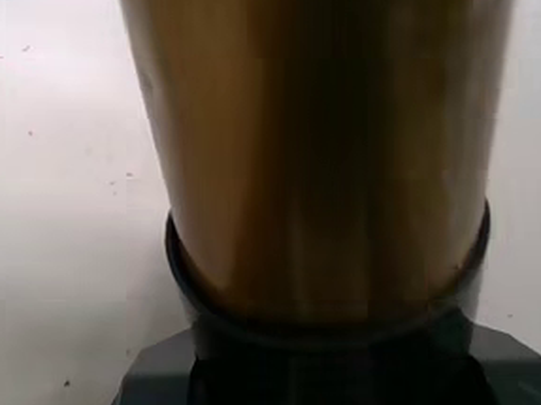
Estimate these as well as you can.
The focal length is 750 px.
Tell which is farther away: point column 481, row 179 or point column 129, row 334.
point column 129, row 334
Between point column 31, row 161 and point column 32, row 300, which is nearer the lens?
point column 32, row 300
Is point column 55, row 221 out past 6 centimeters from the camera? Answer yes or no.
yes
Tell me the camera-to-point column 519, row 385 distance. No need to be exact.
approx. 7 centimeters
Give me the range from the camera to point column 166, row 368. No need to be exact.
approx. 8 centimeters
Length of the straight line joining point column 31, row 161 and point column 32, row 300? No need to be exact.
approx. 3 centimeters
